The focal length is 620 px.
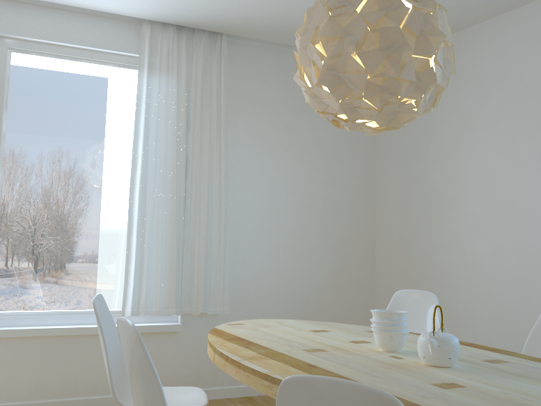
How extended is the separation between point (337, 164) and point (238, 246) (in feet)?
3.65

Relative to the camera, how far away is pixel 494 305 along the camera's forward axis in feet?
13.5

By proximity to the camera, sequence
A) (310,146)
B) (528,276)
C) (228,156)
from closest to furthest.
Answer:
1. (528,276)
2. (228,156)
3. (310,146)

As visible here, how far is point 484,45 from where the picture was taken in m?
4.27

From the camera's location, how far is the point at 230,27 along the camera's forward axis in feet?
14.6

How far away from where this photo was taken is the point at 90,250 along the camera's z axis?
427cm

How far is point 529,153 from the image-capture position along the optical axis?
3904 mm

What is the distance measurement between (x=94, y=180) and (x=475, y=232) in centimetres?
266

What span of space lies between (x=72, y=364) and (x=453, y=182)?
9.57ft

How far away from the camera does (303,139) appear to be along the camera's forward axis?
16.3 feet

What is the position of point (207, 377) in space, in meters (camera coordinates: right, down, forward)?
(-0.46, 1.26, 4.53)

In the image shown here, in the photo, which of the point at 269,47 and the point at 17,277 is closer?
the point at 17,277

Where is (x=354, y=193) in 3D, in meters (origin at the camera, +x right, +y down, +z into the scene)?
(0.70, -0.08, 5.18)

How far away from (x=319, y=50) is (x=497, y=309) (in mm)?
2518

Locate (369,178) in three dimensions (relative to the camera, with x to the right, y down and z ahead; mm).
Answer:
(835, -208, 5258)

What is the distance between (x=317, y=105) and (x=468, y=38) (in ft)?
8.02

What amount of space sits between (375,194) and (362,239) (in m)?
0.41

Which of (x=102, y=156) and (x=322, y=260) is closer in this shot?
(x=102, y=156)

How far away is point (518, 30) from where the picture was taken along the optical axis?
13.2 ft

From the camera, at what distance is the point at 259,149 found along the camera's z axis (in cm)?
480

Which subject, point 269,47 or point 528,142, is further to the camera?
point 269,47

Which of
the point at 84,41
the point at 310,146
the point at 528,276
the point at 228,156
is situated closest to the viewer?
the point at 528,276

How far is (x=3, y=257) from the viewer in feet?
13.1
